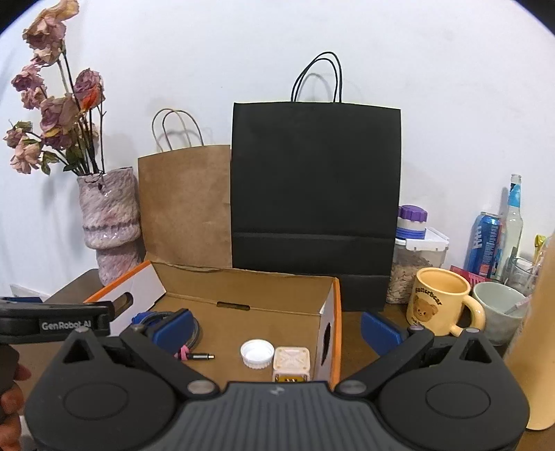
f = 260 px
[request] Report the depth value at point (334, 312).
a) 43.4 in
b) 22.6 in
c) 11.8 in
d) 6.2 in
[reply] c
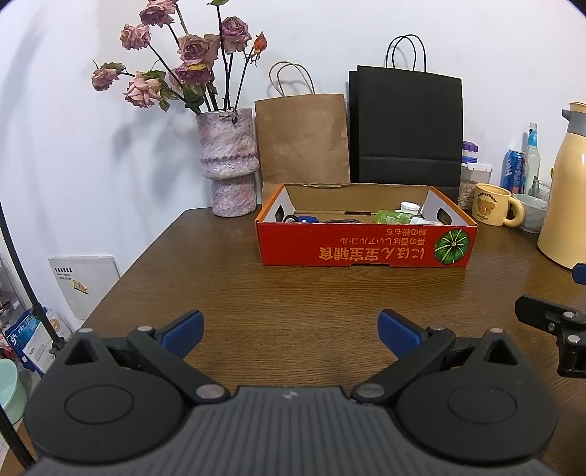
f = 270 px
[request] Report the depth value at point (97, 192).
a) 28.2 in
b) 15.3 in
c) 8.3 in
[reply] a
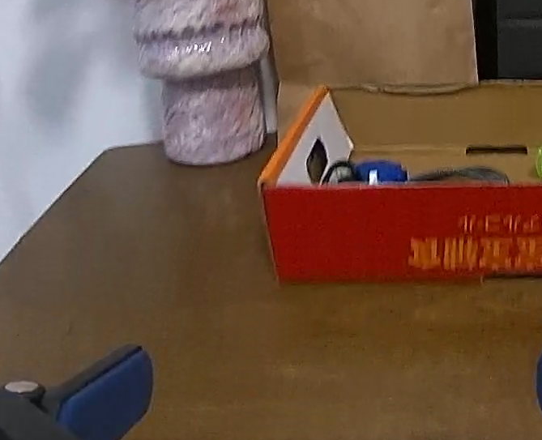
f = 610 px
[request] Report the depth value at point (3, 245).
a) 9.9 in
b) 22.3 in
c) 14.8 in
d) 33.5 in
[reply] d
